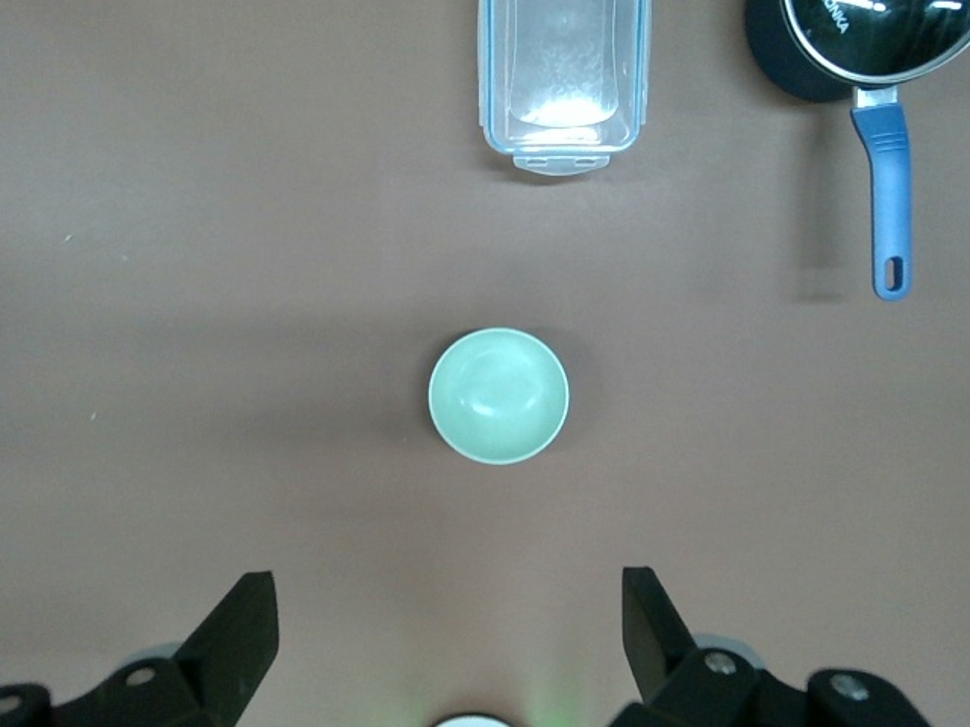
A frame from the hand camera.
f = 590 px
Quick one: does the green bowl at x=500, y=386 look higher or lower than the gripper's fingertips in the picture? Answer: Higher.
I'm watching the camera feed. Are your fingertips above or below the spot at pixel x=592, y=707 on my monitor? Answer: Above.
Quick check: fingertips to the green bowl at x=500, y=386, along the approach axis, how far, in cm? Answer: 42.5 cm.
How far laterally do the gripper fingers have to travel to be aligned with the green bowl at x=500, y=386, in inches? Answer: Right 1.1 in.
